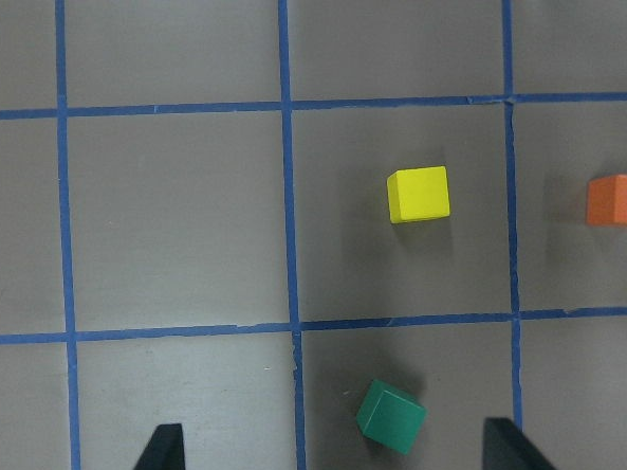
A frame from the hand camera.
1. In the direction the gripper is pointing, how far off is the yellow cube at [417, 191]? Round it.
Approximately 34 cm
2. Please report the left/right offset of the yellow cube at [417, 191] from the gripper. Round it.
Right: 11 cm
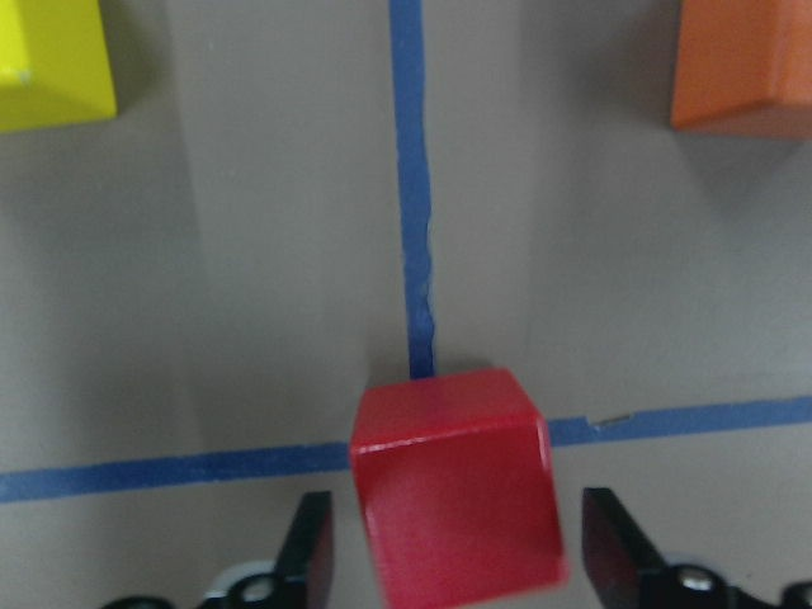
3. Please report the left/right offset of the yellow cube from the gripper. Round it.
Left: 9 cm
